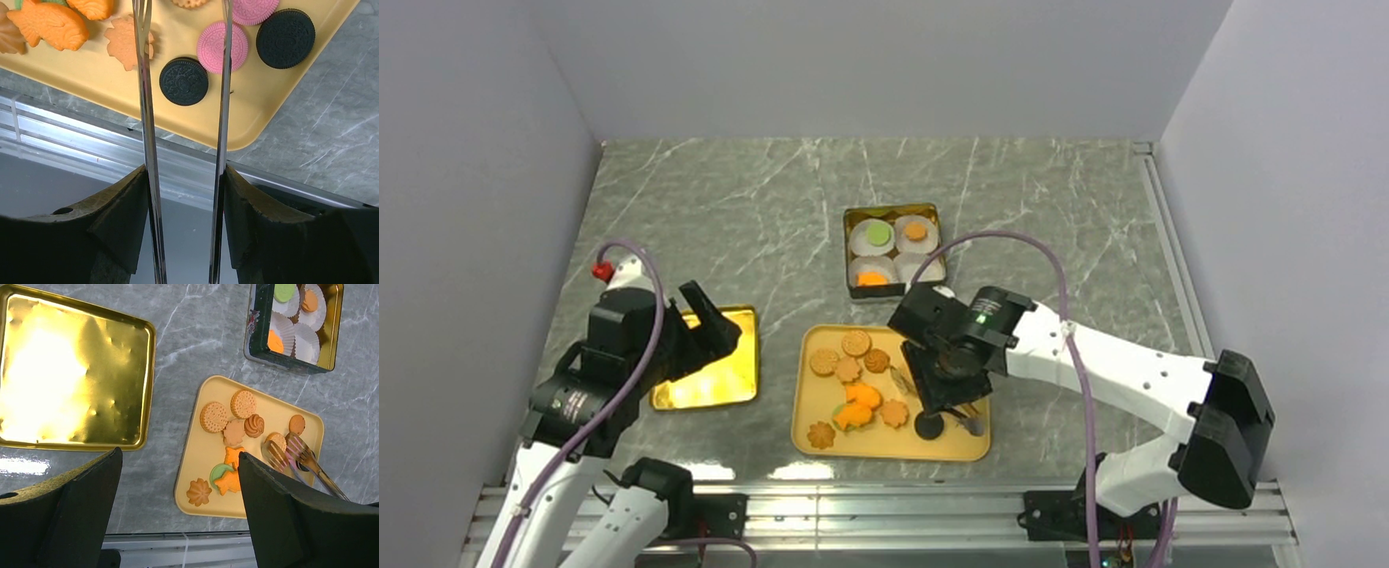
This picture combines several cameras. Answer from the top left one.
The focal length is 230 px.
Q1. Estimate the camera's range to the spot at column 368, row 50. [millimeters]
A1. Estimated at 203 mm.

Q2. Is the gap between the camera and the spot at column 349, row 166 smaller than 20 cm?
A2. No

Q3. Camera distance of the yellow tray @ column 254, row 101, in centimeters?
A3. That's 23.5 cm.

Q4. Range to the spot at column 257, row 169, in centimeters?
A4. Roughly 29.6 cm from the viewpoint.

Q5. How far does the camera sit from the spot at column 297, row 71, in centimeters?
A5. Roughly 20.8 cm from the viewpoint.

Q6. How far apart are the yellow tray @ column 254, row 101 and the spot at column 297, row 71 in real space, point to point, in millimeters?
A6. roughly 47 mm

